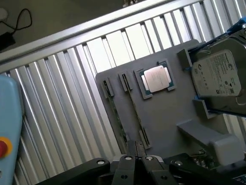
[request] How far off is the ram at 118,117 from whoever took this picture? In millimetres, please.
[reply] 316 millimetres.
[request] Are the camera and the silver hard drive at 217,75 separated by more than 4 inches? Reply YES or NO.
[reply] YES.
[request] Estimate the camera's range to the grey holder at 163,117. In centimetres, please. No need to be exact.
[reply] 32 centimetres.
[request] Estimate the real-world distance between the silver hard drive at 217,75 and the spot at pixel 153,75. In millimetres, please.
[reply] 103 millimetres.
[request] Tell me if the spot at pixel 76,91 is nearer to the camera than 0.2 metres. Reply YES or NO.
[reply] NO.
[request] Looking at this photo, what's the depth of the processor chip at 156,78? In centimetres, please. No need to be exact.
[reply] 31 centimetres.
